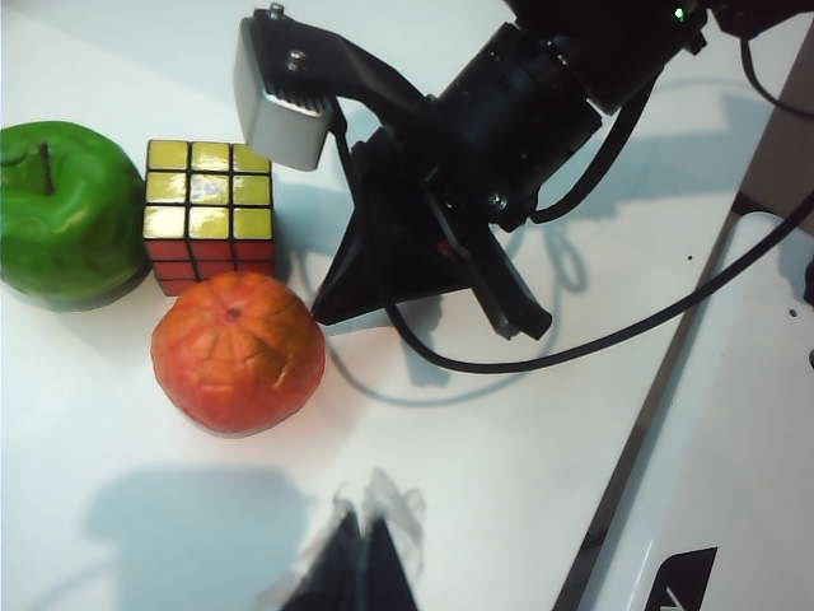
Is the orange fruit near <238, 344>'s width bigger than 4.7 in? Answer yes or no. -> No
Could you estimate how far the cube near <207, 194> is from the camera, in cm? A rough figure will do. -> Somewhere near 27 cm.
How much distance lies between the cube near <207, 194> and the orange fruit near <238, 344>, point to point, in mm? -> Just about 81 mm.
